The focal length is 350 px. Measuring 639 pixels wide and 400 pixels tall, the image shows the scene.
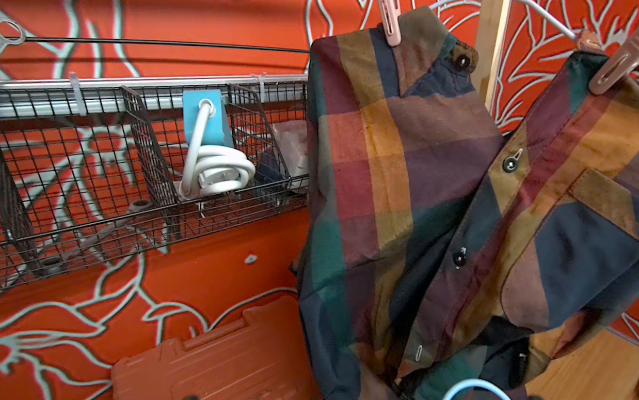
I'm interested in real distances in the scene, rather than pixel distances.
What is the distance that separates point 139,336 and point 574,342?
21.50 inches

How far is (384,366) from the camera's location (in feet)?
1.32

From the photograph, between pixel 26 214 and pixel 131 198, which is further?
pixel 131 198

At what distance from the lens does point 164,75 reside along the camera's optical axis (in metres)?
0.45

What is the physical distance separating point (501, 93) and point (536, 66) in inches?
3.50

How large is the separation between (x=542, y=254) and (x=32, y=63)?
49.6 cm

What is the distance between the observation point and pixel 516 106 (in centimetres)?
74.2

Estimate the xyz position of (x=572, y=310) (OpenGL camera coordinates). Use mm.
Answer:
(196, -80, -241)

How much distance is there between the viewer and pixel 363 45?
351 millimetres

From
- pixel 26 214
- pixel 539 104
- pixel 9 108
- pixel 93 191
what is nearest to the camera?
pixel 539 104

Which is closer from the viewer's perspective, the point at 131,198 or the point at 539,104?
the point at 539,104

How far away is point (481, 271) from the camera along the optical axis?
0.922 ft

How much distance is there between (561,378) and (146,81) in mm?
695

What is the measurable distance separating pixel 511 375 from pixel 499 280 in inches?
5.39

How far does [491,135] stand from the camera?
0.29m

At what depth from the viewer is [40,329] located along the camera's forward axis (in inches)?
18.20

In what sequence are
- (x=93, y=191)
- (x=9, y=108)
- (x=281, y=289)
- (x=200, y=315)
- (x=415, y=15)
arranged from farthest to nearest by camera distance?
(x=281, y=289)
(x=200, y=315)
(x=93, y=191)
(x=9, y=108)
(x=415, y=15)

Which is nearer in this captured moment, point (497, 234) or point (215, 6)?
point (497, 234)

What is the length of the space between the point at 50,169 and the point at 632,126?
0.55 m

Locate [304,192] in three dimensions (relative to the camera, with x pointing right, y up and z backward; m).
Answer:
(-0.014, 0.008, -0.419)

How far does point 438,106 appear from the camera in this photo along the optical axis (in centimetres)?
31.0

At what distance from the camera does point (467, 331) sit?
28.2 centimetres

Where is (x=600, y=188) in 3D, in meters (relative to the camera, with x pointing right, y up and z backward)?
(0.208, 0.008, -0.232)
